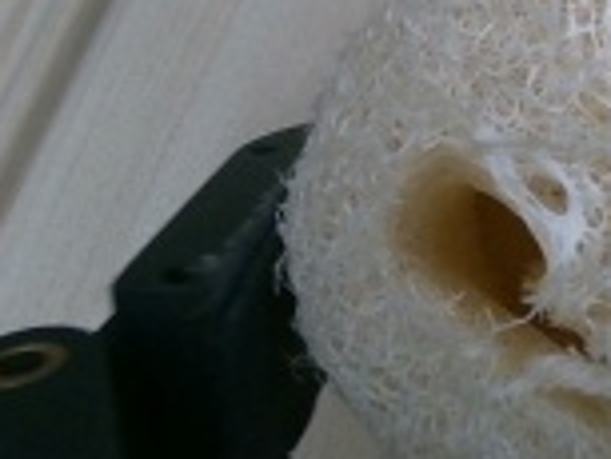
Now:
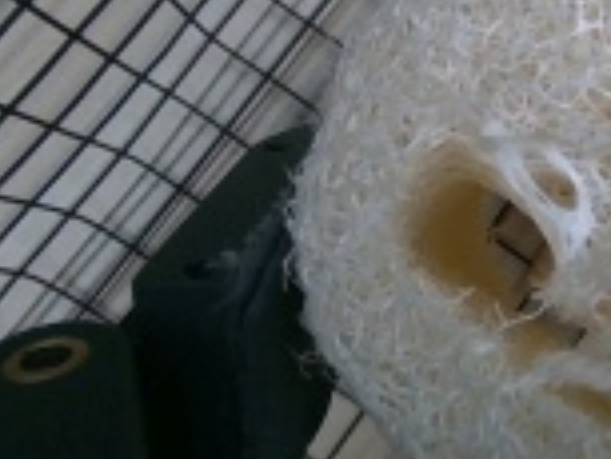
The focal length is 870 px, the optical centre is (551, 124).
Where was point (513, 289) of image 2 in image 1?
moved
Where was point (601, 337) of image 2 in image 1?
moved
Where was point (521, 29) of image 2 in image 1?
moved
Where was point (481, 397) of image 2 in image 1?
moved
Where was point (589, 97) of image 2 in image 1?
moved
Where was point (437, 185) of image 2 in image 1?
moved
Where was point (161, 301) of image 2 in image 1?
on the gripper
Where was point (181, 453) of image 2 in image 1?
on the gripper
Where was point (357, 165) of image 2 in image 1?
moved
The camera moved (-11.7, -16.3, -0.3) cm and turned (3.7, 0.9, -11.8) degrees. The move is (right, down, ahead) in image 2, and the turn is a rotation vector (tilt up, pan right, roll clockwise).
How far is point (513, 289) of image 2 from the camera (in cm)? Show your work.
Same point in image 1: it moved, so can't triangulate
Estimated depth ≈ 6.9 cm
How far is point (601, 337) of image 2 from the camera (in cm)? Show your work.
Same point in image 1: it moved, so can't triangulate
Estimated depth ≈ 6.4 cm
